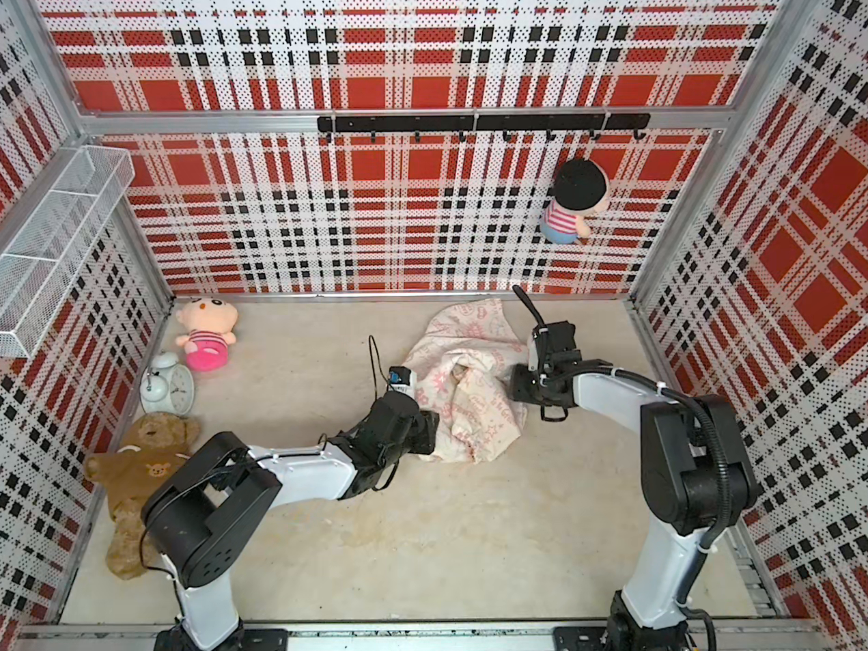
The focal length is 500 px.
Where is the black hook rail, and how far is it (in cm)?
(505, 123), 89.0 cm
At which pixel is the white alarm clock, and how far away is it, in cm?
(168, 384), 94.5 cm
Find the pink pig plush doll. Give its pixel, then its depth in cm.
(211, 322), 111.1 cm
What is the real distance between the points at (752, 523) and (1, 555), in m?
1.25
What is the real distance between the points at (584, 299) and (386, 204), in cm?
56.3
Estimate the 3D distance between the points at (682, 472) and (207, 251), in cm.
103.7
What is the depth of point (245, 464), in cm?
53.0
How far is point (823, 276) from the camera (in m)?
0.76
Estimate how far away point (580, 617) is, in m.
0.82
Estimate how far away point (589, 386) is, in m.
0.70
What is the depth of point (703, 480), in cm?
51.6
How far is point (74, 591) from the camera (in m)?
0.81
